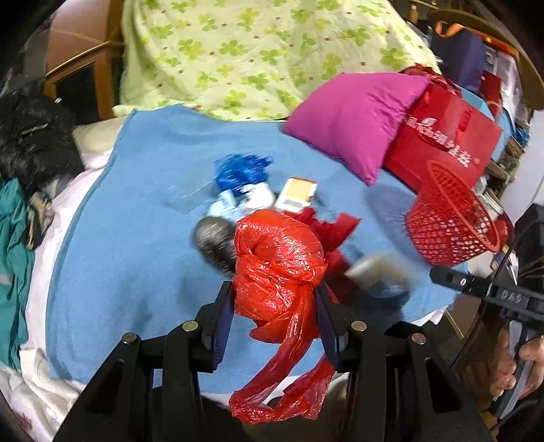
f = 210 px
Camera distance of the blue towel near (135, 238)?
11.3 inches
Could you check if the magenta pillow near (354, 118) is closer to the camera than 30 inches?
yes
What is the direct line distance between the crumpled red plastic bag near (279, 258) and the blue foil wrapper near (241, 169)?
11.1 inches
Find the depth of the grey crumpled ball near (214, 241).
10.0 inches
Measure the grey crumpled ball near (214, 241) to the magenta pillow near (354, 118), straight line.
17.9 inches
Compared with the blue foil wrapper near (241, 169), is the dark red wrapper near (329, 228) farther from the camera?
no
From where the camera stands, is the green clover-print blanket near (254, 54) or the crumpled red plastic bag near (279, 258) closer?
the crumpled red plastic bag
